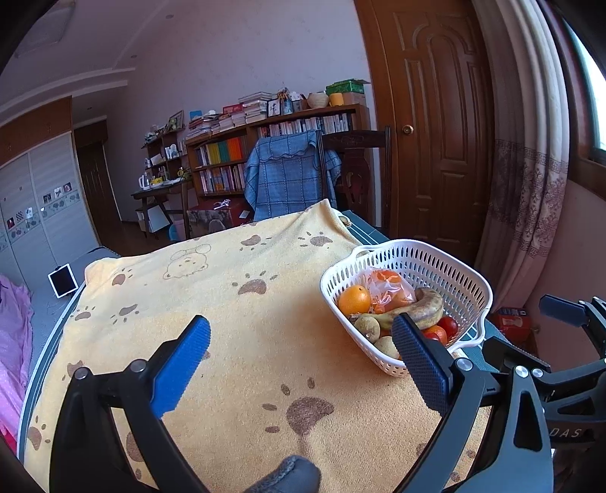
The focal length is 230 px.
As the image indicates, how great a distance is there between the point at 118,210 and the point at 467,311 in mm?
5956

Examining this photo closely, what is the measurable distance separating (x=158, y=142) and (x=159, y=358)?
309.2cm

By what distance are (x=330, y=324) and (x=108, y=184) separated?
19.447 ft

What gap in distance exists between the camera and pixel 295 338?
265 mm

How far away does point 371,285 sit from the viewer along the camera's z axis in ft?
0.821

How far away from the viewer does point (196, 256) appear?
453mm

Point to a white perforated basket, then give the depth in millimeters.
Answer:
(417, 246), 285 millimeters

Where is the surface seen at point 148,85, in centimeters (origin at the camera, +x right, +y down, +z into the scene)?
(-210.7, -227.2, 208.4)

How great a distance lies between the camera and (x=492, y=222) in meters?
0.999

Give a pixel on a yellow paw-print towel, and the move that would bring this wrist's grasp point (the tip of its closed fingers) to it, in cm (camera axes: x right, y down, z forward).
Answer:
(227, 341), offset (-9.2, 8.0, 13.9)

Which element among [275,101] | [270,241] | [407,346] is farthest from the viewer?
[275,101]

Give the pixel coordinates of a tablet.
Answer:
(63, 280)

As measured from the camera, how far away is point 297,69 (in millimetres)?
1308

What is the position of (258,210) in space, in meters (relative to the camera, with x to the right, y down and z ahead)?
(-0.276, -0.262, 1.504)

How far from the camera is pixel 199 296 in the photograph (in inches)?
13.49

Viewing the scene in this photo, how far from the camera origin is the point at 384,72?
1.089m

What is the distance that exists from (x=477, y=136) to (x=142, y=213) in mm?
3747

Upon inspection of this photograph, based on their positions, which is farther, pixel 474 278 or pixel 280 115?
pixel 280 115

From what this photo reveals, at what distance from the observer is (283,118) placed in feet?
4.457

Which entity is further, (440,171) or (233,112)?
(233,112)
